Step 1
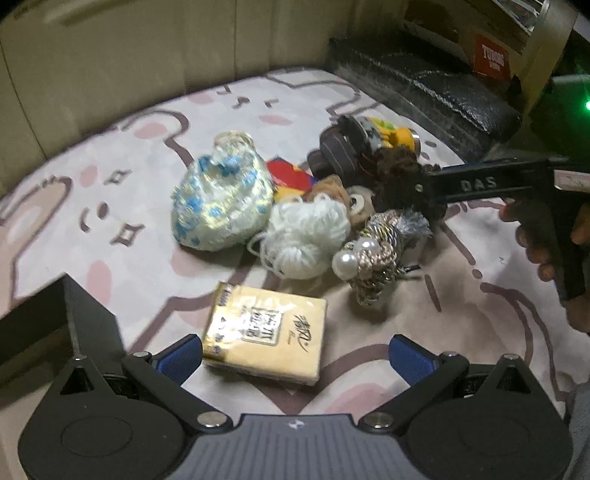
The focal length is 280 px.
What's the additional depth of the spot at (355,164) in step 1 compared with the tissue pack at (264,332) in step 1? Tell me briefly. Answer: Estimated 8.7 cm.
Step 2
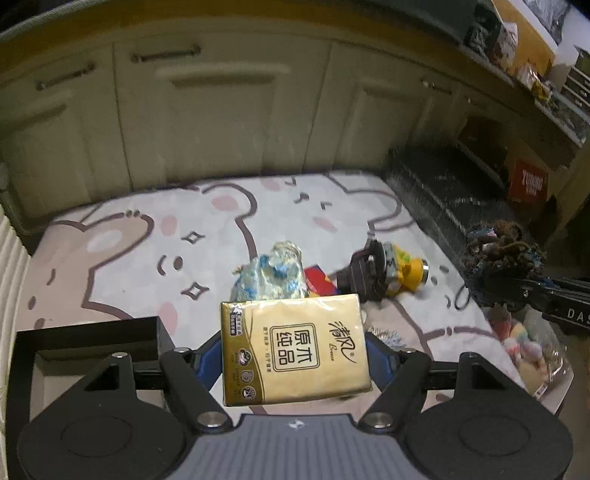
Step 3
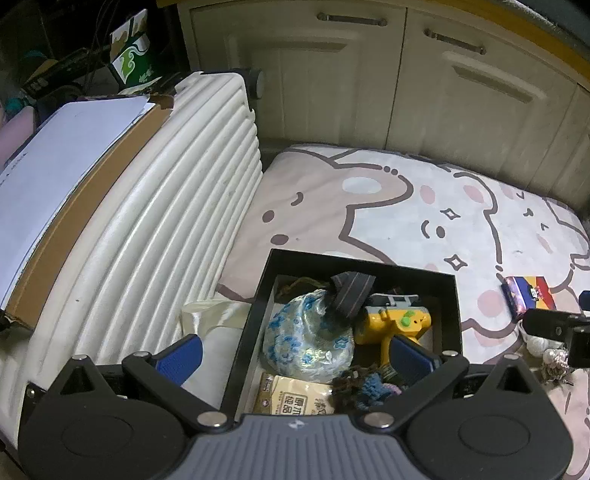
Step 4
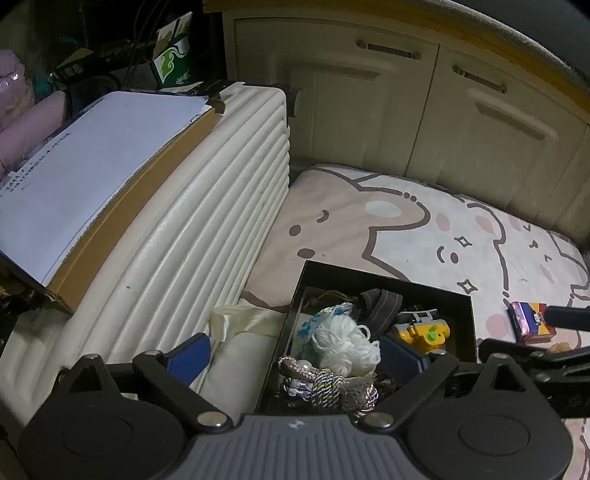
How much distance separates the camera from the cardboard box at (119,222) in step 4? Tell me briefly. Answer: Looks like 15.9 cm.
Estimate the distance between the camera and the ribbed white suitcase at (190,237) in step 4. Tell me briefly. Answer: I'd estimate 21.7 cm.
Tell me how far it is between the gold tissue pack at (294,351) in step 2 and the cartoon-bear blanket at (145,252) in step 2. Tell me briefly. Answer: roughly 35.7 cm
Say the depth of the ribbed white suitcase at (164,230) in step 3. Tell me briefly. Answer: The depth is 23.4 cm.
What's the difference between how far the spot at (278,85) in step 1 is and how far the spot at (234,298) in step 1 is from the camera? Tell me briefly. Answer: Something like 27.5 cm.
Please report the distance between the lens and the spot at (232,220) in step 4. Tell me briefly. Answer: About 29.5 cm from the camera.
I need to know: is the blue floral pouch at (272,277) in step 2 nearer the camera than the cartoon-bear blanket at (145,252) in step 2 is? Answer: Yes.
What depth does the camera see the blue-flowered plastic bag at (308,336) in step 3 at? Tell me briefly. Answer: 26.8 cm, roughly.
